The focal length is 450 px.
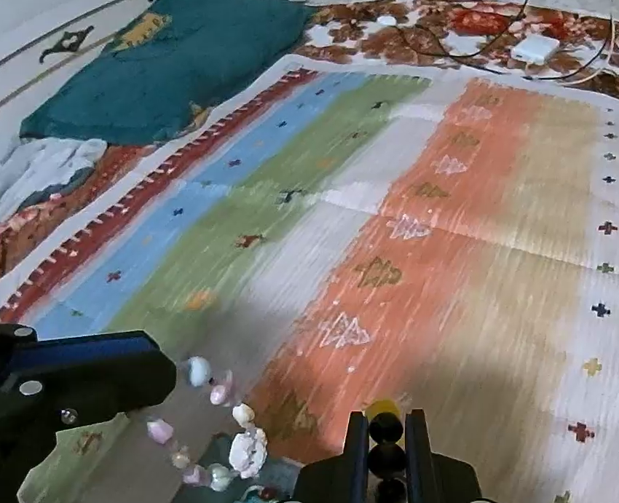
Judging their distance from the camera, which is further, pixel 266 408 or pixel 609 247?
pixel 609 247

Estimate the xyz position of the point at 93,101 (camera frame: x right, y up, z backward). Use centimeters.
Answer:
(-41.9, 29.5, -75.3)

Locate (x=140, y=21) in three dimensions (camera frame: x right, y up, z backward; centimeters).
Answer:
(-42.0, 55.2, -91.4)

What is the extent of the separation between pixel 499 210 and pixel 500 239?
0.154ft

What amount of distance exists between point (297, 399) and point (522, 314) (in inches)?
7.40

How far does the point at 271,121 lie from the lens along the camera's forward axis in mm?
688

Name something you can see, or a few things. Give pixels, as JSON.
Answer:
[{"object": "pale stone bracelet", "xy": [223, 429]}]

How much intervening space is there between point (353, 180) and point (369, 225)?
0.085 m

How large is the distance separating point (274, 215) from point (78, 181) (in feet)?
1.292

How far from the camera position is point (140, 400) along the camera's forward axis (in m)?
0.127

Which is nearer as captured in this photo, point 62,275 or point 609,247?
point 609,247

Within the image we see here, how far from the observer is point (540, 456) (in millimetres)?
233

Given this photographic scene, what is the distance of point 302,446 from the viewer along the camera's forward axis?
277mm

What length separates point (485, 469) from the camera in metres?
0.237

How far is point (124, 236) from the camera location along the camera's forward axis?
1.696 feet

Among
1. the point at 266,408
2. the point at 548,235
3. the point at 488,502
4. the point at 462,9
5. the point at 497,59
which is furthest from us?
the point at 462,9

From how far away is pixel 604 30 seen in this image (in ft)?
2.399

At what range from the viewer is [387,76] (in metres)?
0.754
